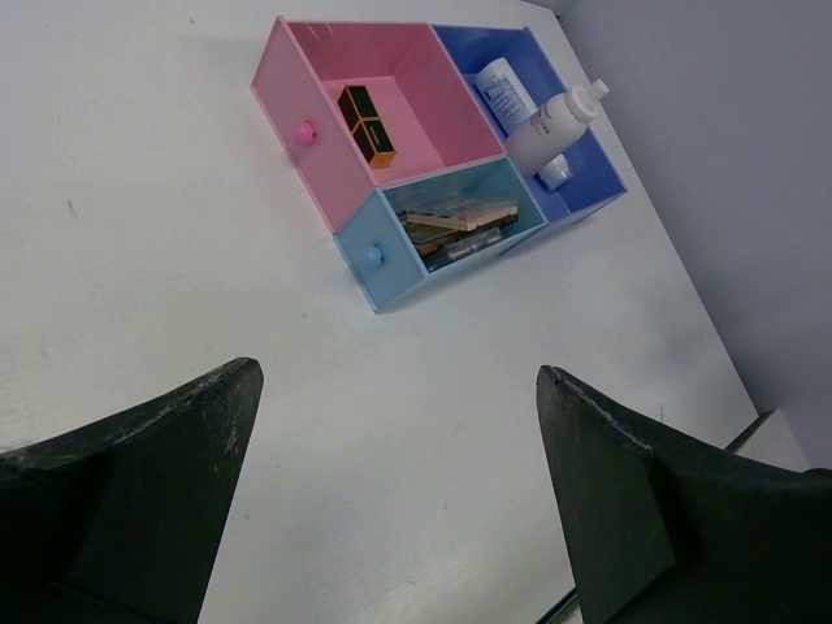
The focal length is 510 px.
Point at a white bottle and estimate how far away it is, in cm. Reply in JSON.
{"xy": [562, 120], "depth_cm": 44.2}
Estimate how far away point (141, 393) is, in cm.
30.1
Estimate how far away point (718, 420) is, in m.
0.643
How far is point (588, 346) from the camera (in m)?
0.550
